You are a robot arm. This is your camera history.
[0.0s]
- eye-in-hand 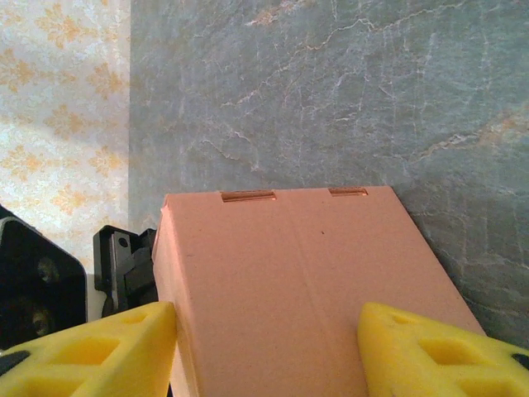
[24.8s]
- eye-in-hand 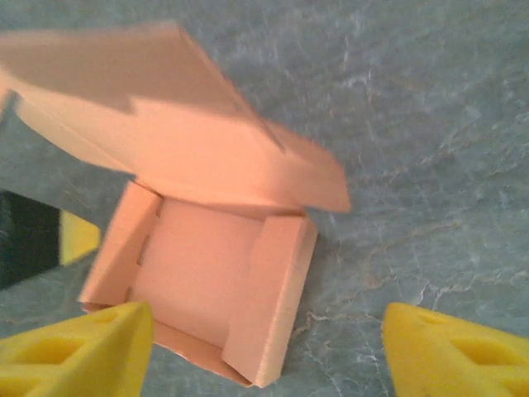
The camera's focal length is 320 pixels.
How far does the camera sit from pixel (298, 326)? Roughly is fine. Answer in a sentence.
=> Looking through the camera, pixel (298, 326) is about 22 cm away.
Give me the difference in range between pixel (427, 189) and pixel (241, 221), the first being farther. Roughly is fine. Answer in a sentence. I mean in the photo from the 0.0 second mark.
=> The distance from the camera to pixel (427, 189) minus the distance to pixel (241, 221) comes out to 3 cm.
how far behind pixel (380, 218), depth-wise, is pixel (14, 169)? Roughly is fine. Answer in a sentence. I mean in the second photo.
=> The depth of pixel (14, 169) exceeds that of pixel (380, 218) by 17 cm.
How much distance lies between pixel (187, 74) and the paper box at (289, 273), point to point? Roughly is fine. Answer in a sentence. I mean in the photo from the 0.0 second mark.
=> The paper box at (289, 273) lies at a distance from pixel (187, 74) of about 29 cm.
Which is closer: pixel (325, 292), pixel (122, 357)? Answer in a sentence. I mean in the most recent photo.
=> For pixel (325, 292) versus pixel (122, 357), closer to the camera is pixel (122, 357).
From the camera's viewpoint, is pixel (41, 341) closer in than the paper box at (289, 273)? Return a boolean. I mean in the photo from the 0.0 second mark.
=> True
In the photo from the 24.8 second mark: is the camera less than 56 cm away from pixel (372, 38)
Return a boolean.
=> True
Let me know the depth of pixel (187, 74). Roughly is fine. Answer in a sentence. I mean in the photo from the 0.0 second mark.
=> The camera sees pixel (187, 74) at a depth of 33 cm.
